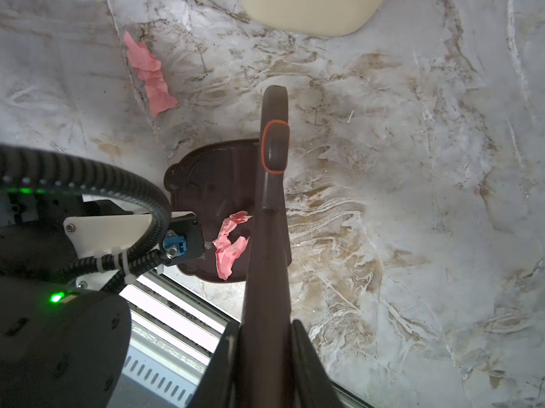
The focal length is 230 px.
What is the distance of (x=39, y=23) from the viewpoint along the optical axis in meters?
0.28

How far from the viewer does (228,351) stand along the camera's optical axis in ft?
0.24

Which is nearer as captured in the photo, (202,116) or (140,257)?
(140,257)

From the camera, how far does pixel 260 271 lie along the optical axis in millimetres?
106

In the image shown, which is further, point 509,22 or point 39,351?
point 509,22

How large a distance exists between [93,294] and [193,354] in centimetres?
28.3

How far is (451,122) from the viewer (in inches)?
12.92

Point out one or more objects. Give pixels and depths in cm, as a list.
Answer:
- brush (269, 230): 13.5 cm

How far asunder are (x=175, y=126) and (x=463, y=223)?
420mm

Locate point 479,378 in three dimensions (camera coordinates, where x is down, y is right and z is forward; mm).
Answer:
(241, 304, 352)

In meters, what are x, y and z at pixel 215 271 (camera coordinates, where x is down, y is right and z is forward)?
(0.081, -0.074, 0.291)

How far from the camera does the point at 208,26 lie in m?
0.30

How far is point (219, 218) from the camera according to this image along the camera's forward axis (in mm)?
286

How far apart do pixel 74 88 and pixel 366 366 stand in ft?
1.77

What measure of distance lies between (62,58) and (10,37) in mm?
69

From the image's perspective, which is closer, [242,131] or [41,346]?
[41,346]

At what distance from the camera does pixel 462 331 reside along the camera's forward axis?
13.62 inches

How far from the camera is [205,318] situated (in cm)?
32.2
